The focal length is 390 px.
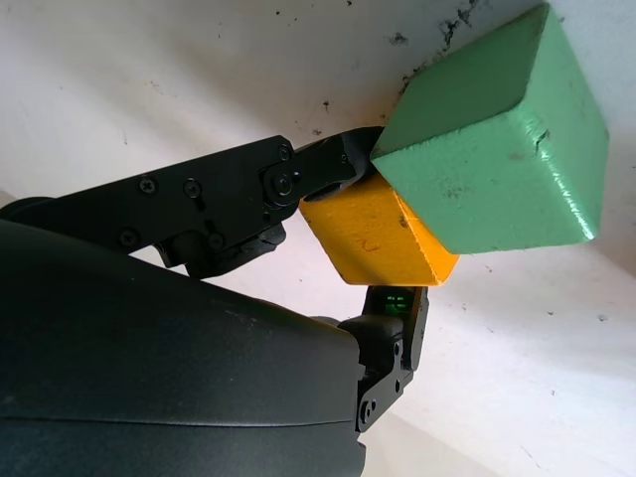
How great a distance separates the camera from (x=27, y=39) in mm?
235

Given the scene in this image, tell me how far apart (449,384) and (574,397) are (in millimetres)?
127

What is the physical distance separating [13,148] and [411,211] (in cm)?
47.7

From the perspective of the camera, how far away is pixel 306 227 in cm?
27.4

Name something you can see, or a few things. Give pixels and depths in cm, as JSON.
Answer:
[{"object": "yellow block", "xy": [375, 237], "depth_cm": 13.1}, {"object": "green block", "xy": [496, 139], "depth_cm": 8.9}]

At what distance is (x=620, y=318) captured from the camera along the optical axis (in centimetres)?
19.7

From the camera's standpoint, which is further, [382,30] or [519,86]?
[382,30]

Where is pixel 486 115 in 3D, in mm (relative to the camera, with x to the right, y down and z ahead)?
(36, -28, 87)

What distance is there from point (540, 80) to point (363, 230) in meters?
0.066

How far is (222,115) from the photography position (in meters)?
0.210

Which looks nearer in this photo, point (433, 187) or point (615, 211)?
point (433, 187)

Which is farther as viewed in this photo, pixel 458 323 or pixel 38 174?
pixel 38 174

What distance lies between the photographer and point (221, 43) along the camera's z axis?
6.64 inches

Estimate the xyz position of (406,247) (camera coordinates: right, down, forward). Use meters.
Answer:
(0.026, 0.003, 0.127)

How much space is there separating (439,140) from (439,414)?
0.527 metres

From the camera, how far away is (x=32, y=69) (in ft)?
0.855

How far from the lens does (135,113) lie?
0.249 metres

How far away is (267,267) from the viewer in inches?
14.76
